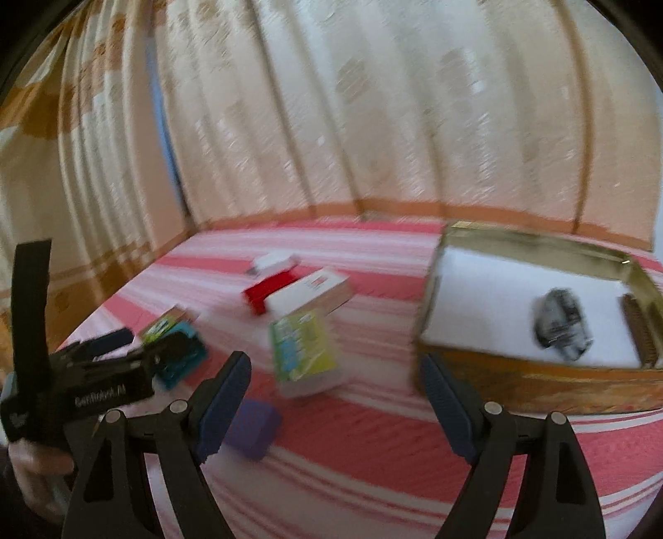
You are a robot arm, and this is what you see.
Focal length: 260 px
Please identify which of the yellow-green packet at <305, 353> and the surface at <400, 129> is nearest the camera. Answer in a sentence.
Comparing the yellow-green packet at <305, 353> and the surface at <400, 129>, the smaller distance from the camera belongs to the yellow-green packet at <305, 353>.
Which is closer: the surface at <185, 207>, the purple block at <253, 429>? Answer in a sentence.
Looking at the surface at <185, 207> and the purple block at <253, 429>, what sits nearer the lens is the purple block at <253, 429>.
Nearer to camera: the surface at <220, 102>, or the surface at <160, 352>? Answer in a sentence.
Looking at the surface at <220, 102> and the surface at <160, 352>, what sits nearer the lens is the surface at <160, 352>.
How far from the yellow-green packet at <305, 353> is the surface at <160, 352>, in centimetres? Answer in a sentence.
A string stretched from the surface at <160, 352> to the yellow-green packet at <305, 353> would measure 10.3cm.
